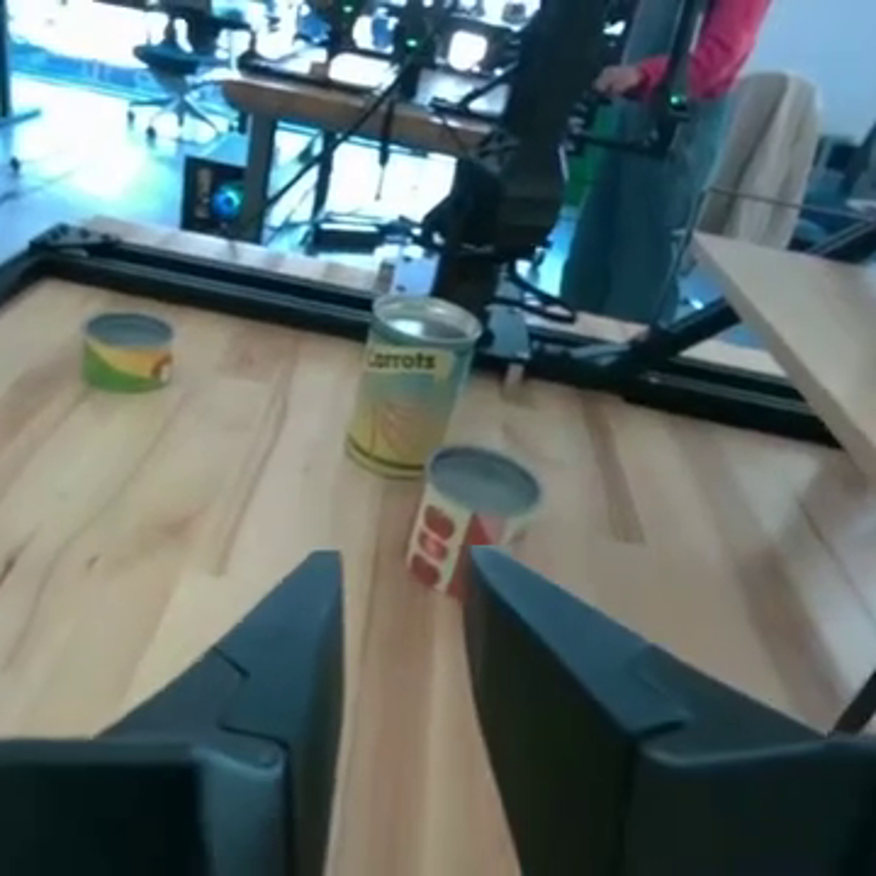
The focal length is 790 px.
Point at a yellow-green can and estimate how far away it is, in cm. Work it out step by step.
Location: (427, 332)
Endpoints: (395, 474), (431, 298)
Apparent size = √((431 − 395)² + (474 − 298)²) = 180 px
True size ≈ 11.3 cm
Distance = focal length × true size / apparent size = 790 × 11.3 / 180 = 49.6 cm
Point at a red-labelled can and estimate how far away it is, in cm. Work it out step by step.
Location: (480, 500)
Endpoints: (431, 587), (499, 452)
Apparent size = √((499 − 431)² + (587 − 452)²) = 151 px
True size ≈ 8.2 cm
Distance = focal length × true size / apparent size = 790 × 8.2 / 151 = 42.9 cm
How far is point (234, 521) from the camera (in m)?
0.442
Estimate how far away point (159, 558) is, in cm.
40.7
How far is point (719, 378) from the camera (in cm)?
68.8
